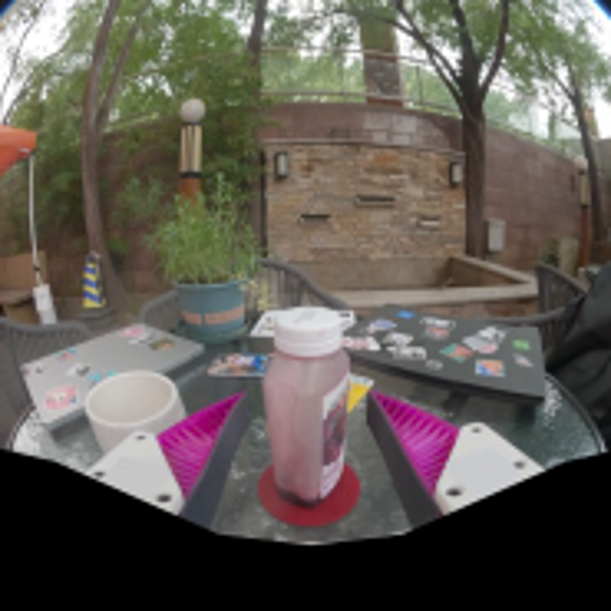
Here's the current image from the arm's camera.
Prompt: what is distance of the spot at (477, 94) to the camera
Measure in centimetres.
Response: about 229.7cm

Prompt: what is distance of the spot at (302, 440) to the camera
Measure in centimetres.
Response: about 15.5cm

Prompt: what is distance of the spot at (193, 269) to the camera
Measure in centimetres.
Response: about 48.4cm

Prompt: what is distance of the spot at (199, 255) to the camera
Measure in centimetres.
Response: about 48.2cm

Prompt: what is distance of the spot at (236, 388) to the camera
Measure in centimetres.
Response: about 38.4cm

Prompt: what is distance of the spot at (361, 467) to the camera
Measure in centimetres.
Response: about 24.3cm

